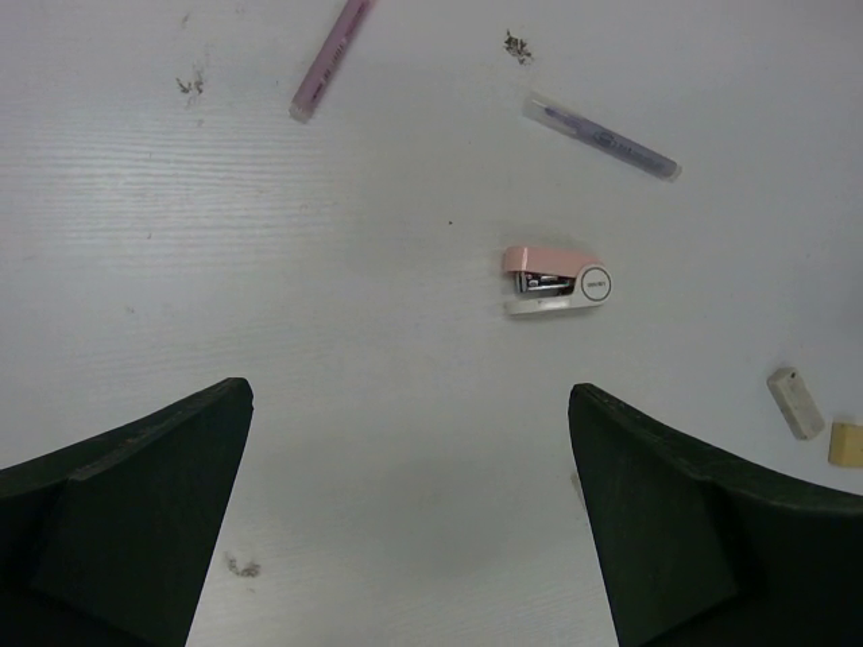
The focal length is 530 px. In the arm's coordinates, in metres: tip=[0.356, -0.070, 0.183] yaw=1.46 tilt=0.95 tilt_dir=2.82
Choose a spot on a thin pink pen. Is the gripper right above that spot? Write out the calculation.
Thin pink pen: pixel (321, 70)
Going straight down, the gripper lands at: (338, 370)
Error right in the picture ≈ -0.014 m
Error up in the picture ≈ 0.171 m
Picture right, in the arm's axes = (cos(yaw), sin(yaw)) = (cos(1.46), sin(1.46)) = (0.111, 0.994)
Picture up, in the arm's axes = (-sin(yaw), cos(yaw)) = (-0.994, 0.111)
Move = error right × picture right + error up × picture up = -0.014 × (0.111, 0.994) + 0.171 × (-0.994, 0.111) = (-0.172, 0.005) m
Target = tip + move = (0.356, -0.070) + (-0.172, 0.005) = (0.184, -0.065) m
Length of the move = √((-0.172)² + 0.005²) = 0.172 m
Lined up (within 0.02 m)? 0.172 ≥ 0.02, so no
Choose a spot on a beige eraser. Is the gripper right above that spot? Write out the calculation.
Beige eraser: pixel (840, 457)
Going straight down, the gripper lands at: (338, 370)
Error right in the picture ≈ 0.378 m
Error up in the picture ≈ -0.069 m
Picture right, in the arm's axes = (cos(yaw), sin(yaw)) = (cos(1.46), sin(1.46)) = (0.111, 0.994)
Picture up, in the arm's axes = (-sin(yaw), cos(yaw)) = (-0.994, 0.111)
Move = error right × picture right + error up × picture up = 0.378 × (0.111, 0.994) + (-0.069) × (-0.994, 0.111) = (0.111, 0.368) m
Target = tip + move = (0.356, -0.070) + (0.111, 0.368) = (0.467, 0.298) m
Length of the move = √(0.111² + 0.368²) = 0.384 m
Lined up (within 0.02 m)? 0.384 ≥ 0.02, so no
